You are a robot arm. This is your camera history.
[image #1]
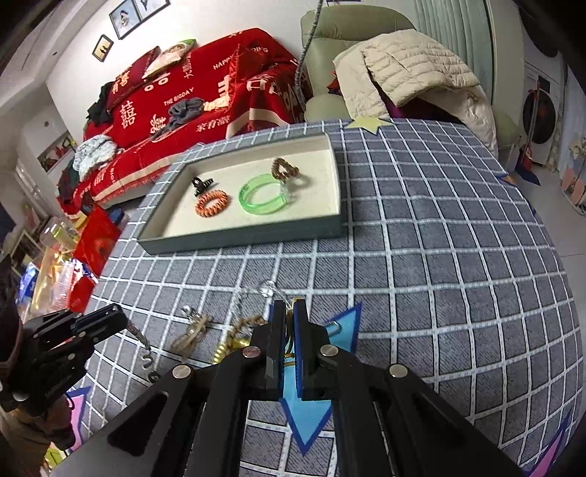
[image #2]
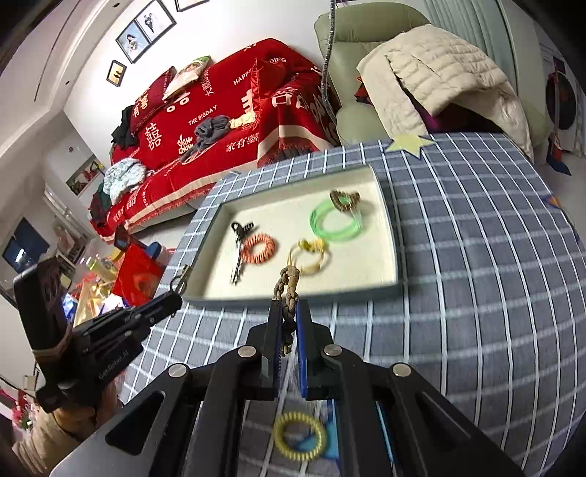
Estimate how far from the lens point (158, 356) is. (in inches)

11.5

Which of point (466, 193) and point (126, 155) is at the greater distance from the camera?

point (126, 155)

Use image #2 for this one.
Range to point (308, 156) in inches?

18.4

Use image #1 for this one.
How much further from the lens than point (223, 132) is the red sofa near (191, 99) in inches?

9.4

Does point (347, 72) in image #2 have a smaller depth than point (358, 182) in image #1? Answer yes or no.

No

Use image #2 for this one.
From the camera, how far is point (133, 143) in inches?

68.2

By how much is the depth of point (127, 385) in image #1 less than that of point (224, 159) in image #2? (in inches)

36.3

